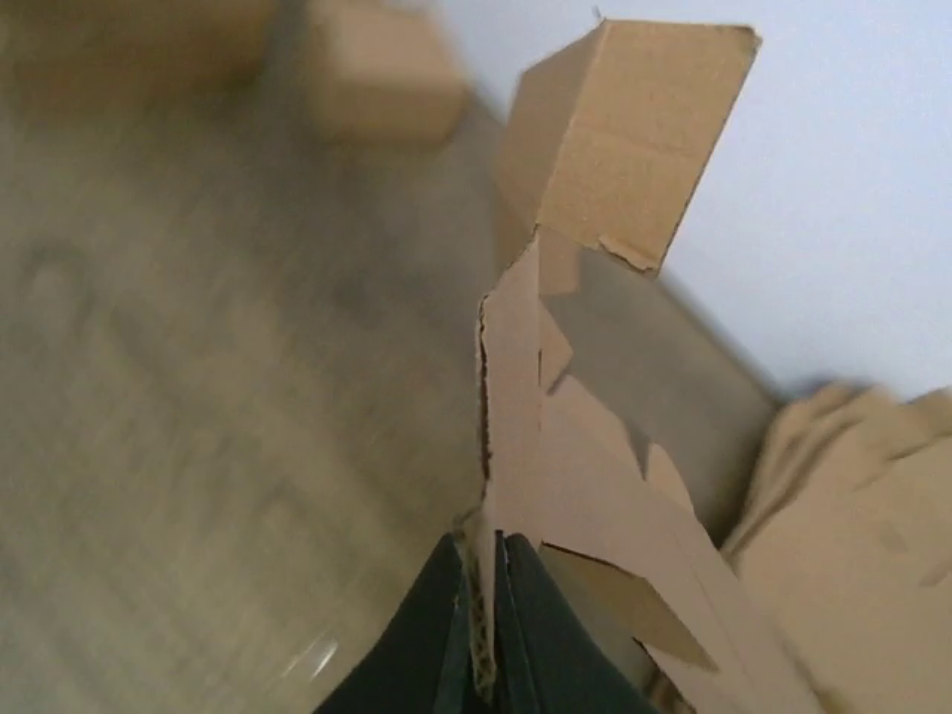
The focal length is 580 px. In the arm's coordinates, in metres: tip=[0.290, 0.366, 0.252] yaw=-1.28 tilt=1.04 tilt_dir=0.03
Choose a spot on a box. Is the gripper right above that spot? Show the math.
Box: pixel (384, 81)
Going straight down, the gripper lands at: (288, 661)
Error right in the picture: about -0.001 m
Error up in the picture: about 0.401 m
Picture right, in the arm's axes = (cos(yaw), sin(yaw)) = (cos(-1.28), sin(-1.28)) = (0.287, -0.958)
Picture up, in the arm's axes = (-sin(yaw), cos(yaw)) = (0.958, 0.287)
Move = error right * picture right + error up * picture up = -0.001 * (0.287, -0.958) + 0.401 * (0.958, 0.287) = (0.384, 0.116) m
Target = tip + move = (0.290, 0.366) + (0.384, 0.116) = (0.674, 0.482) m
Distance to move = sqrt(0.384^2 + 0.116^2) = 0.401 m
Lined up (within 0.02 m)? 0.401 >= 0.02, so no
